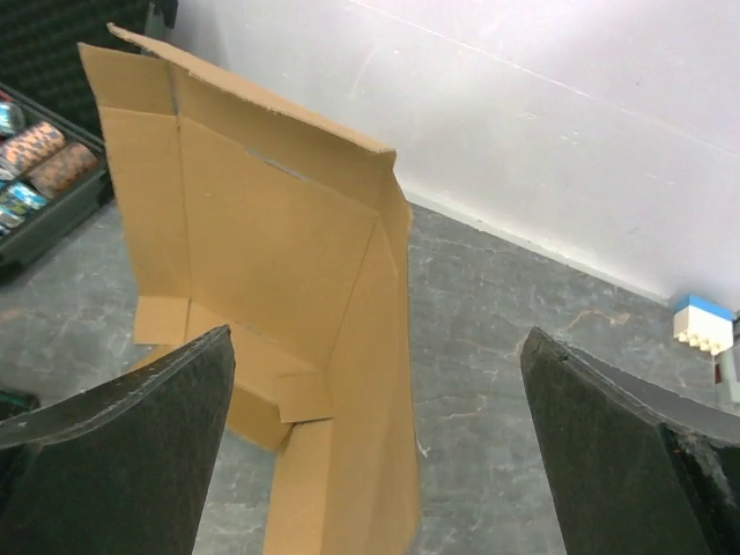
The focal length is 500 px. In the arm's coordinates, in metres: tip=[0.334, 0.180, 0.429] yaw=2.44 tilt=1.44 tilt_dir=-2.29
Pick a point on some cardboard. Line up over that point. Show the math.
Cardboard: pixel (267, 214)
Spot straight below the gripper: (309, 512)
Offset right in the image ≈ -0.062 m
Offset up in the image ≈ 0.212 m
Image right, in the arm's axes = (cos(yaw), sin(yaw)) = (cos(2.44), sin(2.44)) = (-0.764, 0.645)
Image up, in the arm's axes = (-sin(yaw), cos(yaw)) = (-0.645, -0.764)
Move = offset right × image right + offset up × image up = -0.062 × (-0.764, 0.645) + 0.212 × (-0.645, -0.764) = (-0.089, -0.202) m
New position = tip + move = (0.334, 0.180) + (-0.089, -0.202) = (0.245, -0.022) m
Length of the move = √((-0.089)² + (-0.202)²) = 0.221 m
Lined up already (within 0.02 m)? 0.221 ≥ 0.02, so no
